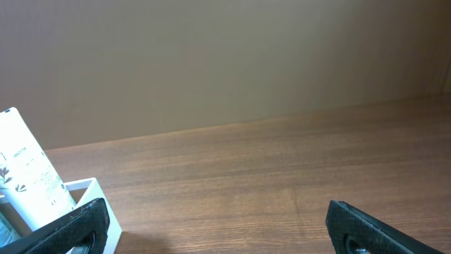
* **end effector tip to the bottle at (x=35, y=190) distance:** 9.9 inches
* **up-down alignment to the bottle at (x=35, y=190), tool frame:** down: 3.6 inches
